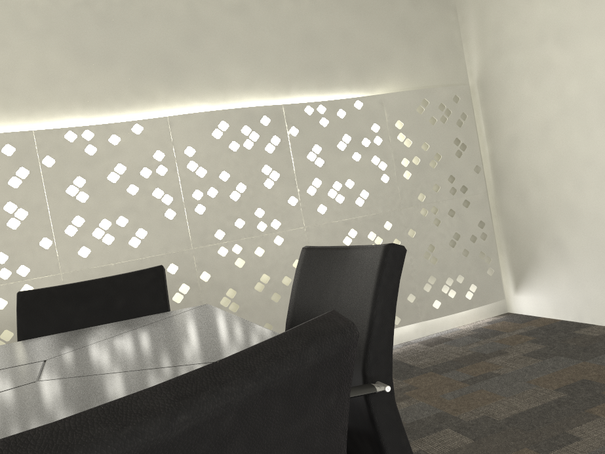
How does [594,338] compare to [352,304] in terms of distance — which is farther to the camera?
[594,338]

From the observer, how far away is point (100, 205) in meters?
2.71

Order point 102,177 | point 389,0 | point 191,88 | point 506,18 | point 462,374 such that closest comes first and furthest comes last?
point 462,374
point 102,177
point 191,88
point 506,18
point 389,0

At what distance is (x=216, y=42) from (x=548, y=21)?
168cm

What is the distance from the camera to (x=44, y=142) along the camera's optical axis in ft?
8.67

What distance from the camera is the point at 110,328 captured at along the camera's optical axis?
1292mm

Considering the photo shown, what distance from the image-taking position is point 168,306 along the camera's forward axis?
1.65m

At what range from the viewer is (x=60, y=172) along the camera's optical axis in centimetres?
266

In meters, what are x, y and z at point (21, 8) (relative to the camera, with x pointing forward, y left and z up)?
(2.69, 1.28, 1.00)

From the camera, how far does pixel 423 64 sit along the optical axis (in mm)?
3434

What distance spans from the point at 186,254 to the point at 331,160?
36.2 inches

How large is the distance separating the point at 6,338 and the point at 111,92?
1.22 metres

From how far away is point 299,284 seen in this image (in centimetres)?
128

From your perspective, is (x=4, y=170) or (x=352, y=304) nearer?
(x=352, y=304)

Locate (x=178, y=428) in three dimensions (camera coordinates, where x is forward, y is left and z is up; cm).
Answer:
(30, 6, -10)

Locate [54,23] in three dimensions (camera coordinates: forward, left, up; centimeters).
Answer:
(274, 116, 95)

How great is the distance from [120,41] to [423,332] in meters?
2.25

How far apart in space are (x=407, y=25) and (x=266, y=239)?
1538 millimetres

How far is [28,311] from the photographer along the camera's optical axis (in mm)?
1635

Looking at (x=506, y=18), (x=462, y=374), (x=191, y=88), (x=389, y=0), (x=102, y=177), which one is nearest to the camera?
(x=462, y=374)

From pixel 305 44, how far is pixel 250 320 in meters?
1.51

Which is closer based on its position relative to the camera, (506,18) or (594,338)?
(594,338)

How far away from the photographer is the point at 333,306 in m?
1.14
